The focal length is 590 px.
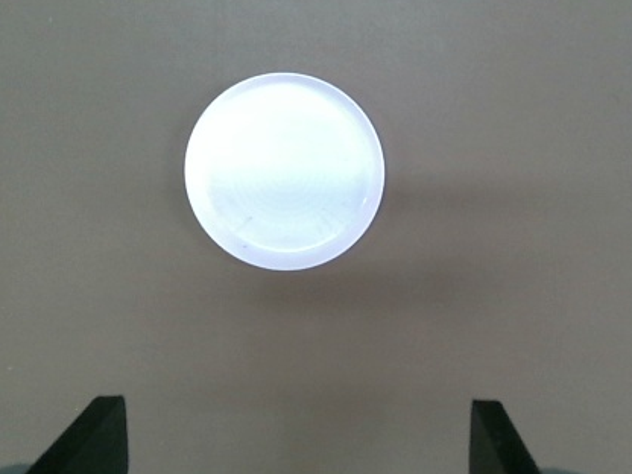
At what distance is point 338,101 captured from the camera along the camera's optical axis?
53.4 centimetres

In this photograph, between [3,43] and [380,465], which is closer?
[3,43]

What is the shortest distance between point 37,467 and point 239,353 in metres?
0.492

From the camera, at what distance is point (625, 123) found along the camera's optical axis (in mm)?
542

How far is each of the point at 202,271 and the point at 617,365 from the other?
0.434 meters

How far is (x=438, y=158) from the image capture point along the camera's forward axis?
1.823 feet

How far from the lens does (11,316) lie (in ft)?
1.991

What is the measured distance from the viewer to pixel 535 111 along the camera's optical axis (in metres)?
0.542

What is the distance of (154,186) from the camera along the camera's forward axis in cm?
57.1

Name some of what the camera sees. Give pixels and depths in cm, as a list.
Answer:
- white plate [284,170]: 55.8 cm

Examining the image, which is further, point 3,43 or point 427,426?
point 427,426

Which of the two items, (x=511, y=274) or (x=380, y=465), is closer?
(x=511, y=274)

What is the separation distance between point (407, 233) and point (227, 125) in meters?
0.202

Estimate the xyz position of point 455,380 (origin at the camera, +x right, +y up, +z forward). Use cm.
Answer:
(14.3, -14.7, 60.8)

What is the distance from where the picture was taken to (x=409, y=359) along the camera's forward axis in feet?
1.983

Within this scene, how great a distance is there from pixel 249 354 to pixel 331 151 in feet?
0.734

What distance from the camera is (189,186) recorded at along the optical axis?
0.553 metres

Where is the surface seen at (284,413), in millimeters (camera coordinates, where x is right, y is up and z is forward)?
(-32, -183, 624)
